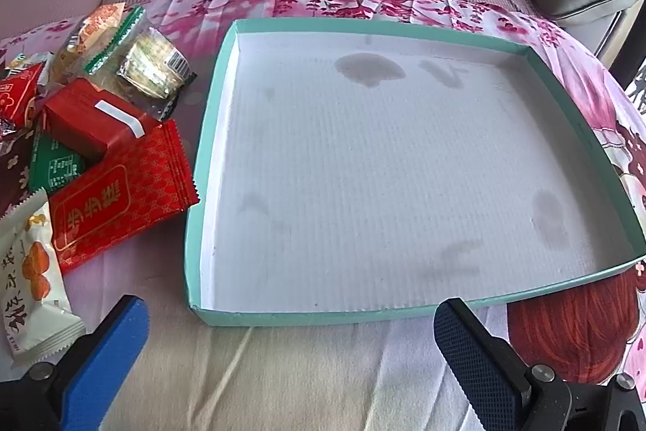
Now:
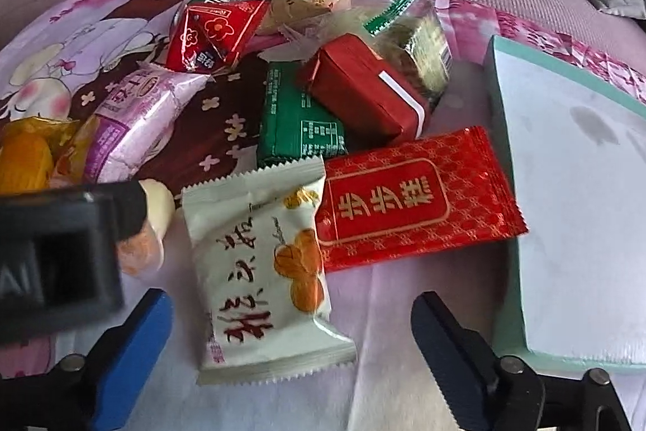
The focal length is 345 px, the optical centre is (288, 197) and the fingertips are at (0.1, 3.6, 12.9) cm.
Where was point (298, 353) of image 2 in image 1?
[53, 333]
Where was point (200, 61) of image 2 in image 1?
[5, 129]
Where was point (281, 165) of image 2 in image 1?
[25, 202]
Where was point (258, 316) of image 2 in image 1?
[20, 309]
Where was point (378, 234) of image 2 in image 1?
[86, 234]
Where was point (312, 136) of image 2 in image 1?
[55, 171]
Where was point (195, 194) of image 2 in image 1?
out of view
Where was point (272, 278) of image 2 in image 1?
[22, 281]
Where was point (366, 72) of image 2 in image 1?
[81, 108]
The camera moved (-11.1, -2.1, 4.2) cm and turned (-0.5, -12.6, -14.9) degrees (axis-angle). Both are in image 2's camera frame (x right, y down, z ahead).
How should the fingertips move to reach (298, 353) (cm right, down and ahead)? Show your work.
Same point in image 1: (53, 333)
Lens distortion: too large to triangulate
Estimated depth ≈ 12.5 cm
Right of the camera ≈ 0.4 cm
Down from the camera ≈ 6.1 cm
Offset = (right, down, depth) − fingertips = (0.4, 6.1, 12.5) − (0.1, 3.6, 12.9) = (0.3, 2.5, -0.4) cm
Between the fingers? no
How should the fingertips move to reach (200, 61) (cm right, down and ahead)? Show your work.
Same point in image 1: (5, 129)
Lens distortion: too large to triangulate
Estimated depth ≈ 22.6 cm
Right of the camera ≈ -6.3 cm
Down from the camera ≈ -9.7 cm
Offset = (right, down, depth) − fingertips = (-6.3, -9.7, 22.6) − (0.1, 3.6, 12.9) = (-6.4, -13.3, 9.7) cm
Between the fingers? no
